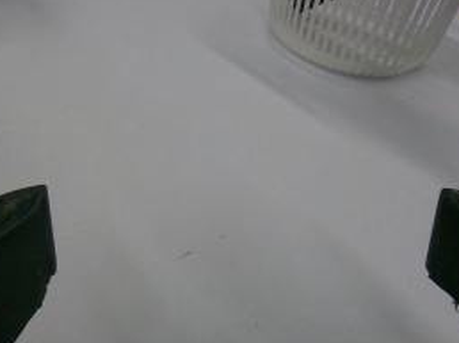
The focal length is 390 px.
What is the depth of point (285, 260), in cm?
17.1
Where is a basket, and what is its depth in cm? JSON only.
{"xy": [365, 11], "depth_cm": 23.7}
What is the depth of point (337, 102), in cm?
25.3
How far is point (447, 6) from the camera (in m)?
0.23
